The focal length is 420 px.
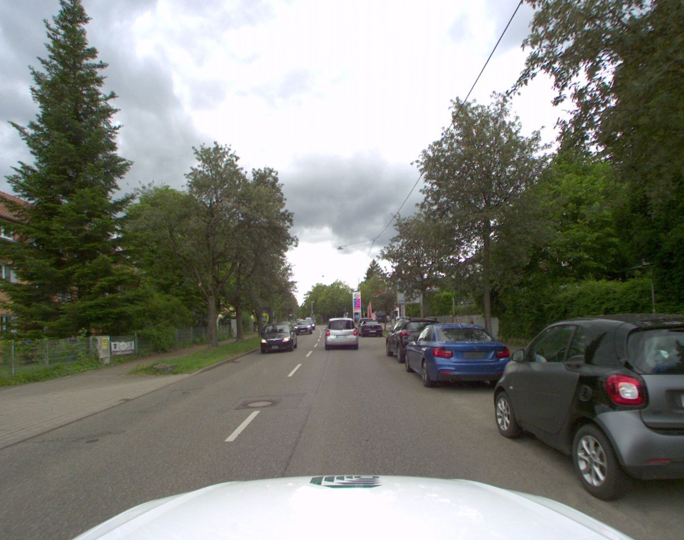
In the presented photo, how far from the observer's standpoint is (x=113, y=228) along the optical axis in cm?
2113

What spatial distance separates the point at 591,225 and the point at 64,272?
22.0 m

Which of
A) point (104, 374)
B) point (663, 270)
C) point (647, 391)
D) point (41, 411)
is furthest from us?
point (104, 374)

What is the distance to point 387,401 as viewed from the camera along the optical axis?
749 centimetres

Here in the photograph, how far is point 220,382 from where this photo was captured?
11.2m

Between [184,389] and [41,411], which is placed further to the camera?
[184,389]

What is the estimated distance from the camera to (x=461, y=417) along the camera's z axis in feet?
20.9

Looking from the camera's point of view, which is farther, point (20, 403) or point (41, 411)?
point (20, 403)

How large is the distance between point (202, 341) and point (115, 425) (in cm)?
2252

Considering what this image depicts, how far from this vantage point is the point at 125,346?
58.9 feet

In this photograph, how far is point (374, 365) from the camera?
1333 centimetres

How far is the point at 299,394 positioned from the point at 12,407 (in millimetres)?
6031

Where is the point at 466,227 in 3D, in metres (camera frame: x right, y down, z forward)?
(3.87, -1.24, 13.39)

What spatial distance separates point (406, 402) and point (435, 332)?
2356 mm

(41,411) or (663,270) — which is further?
(663,270)

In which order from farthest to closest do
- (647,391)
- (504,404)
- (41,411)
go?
(41,411) → (504,404) → (647,391)

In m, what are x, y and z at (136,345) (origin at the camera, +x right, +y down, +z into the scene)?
(-9.46, 3.45, 19.11)

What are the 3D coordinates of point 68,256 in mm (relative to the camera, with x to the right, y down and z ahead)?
(-12173, -524, 18908)

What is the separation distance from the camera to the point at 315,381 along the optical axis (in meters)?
9.99

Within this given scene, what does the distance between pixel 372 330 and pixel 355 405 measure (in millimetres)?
27516

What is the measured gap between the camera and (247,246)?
854 inches

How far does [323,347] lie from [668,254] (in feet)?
51.2

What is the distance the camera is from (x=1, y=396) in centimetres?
1031
